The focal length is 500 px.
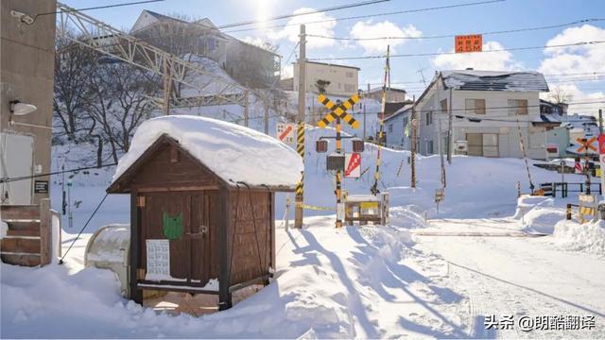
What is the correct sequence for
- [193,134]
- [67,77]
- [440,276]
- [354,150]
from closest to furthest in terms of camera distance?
[193,134] → [440,276] → [354,150] → [67,77]

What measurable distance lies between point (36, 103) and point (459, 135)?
3571 cm

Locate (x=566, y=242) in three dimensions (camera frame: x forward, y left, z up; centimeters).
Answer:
(1423, -759, -208)

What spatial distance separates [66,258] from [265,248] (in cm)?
369

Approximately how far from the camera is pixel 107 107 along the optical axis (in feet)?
136

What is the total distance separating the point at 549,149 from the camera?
37.1 m

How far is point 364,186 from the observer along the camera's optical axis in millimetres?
34031

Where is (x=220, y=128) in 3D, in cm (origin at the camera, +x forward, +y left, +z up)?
(702, 116, 58)

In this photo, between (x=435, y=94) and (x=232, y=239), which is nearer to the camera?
(x=232, y=239)

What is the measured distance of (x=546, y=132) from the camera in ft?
146

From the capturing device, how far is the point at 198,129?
6715mm

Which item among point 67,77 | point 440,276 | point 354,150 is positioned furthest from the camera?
point 67,77

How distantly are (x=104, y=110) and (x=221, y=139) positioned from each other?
35698mm

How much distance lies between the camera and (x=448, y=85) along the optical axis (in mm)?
41125

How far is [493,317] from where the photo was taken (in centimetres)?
668

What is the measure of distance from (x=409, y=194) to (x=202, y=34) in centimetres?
2922

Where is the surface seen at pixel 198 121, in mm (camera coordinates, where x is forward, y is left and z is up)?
(7004, 1464, 689)

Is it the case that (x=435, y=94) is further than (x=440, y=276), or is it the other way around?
(x=435, y=94)

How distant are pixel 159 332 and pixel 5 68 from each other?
9086 mm

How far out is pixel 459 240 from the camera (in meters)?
15.6

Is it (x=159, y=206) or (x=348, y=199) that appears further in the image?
(x=348, y=199)

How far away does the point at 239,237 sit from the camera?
6.98m

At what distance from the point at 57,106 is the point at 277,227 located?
3121cm
